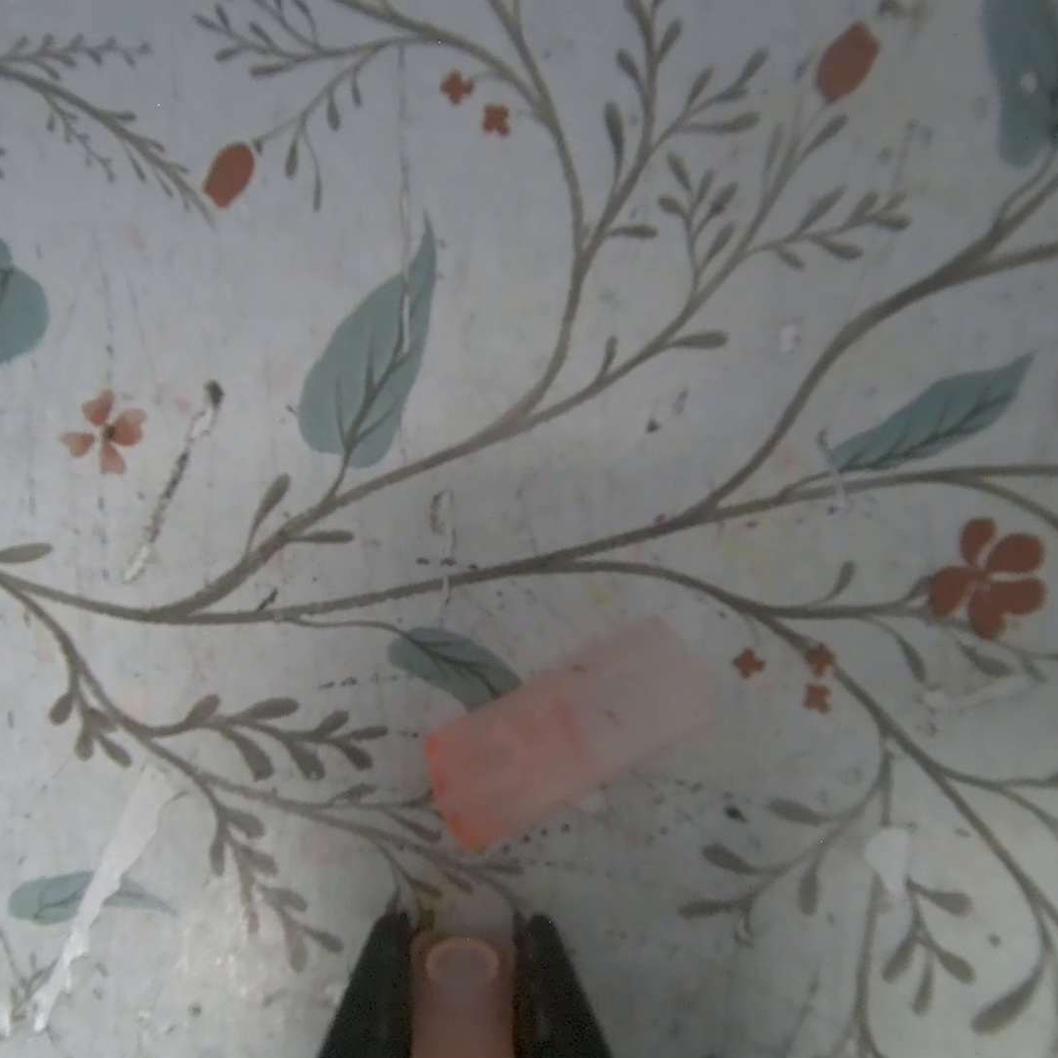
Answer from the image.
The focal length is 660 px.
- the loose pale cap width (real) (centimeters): 1.6
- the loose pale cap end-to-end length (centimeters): 4.1
